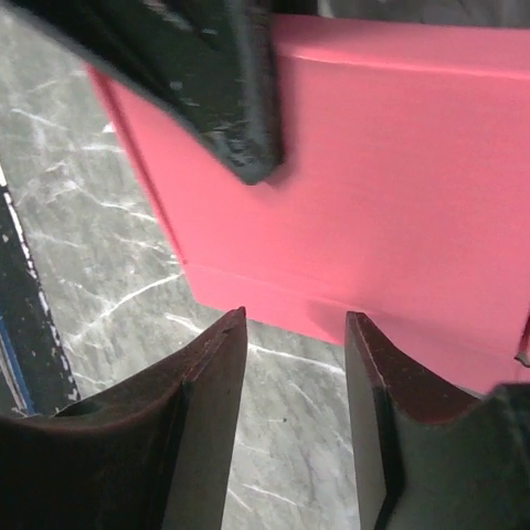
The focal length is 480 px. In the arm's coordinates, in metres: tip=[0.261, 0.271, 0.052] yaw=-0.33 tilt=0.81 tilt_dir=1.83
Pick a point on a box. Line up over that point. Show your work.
Box: at (424, 218)
Where the gripper would land: (319, 310)
Gap right in the picture: about 0.040 m
Gap up in the picture: about 0.036 m
Picture right, in the arm's axes = (cos(yaw), sin(yaw)) = (cos(-0.33), sin(-0.33)) = (0.946, -0.324)
Picture up, in the arm's axes = (-sin(yaw), cos(yaw)) = (0.324, 0.946)
Move = gap right * picture right + gap up * picture up = 0.040 * (0.946, -0.324) + 0.036 * (0.324, 0.946) = (0.050, 0.021) m
Target = tip + move = (0.261, 0.271) + (0.050, 0.021) = (0.311, 0.292) m
Length of the move = sqrt(0.050^2 + 0.021^2) = 0.054 m
Lined up before the move (within 0.02 m)? 0.054 >= 0.02, so no
